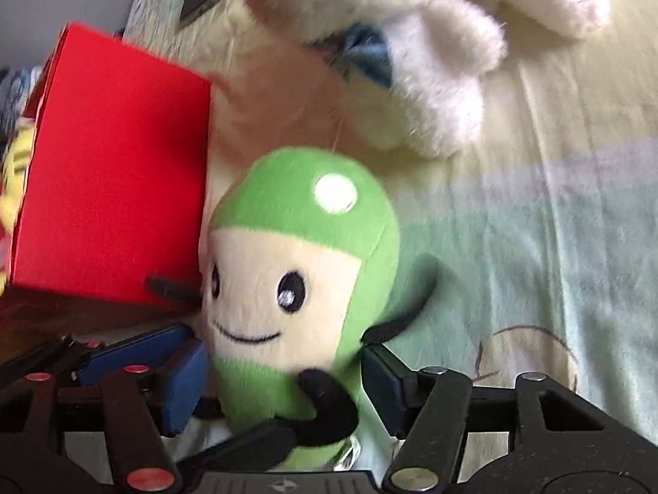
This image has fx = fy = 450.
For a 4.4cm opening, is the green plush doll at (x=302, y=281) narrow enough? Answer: No.
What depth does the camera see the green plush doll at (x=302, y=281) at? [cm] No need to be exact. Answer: 14cm or so.
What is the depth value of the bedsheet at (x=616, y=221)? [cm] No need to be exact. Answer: I'd say 13cm.
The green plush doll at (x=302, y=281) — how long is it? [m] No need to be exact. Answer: Somewhere around 0.09m.
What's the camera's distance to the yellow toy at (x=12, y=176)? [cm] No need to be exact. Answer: About 33cm.
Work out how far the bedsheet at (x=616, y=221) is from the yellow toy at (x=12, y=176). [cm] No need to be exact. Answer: Estimated: 40cm.
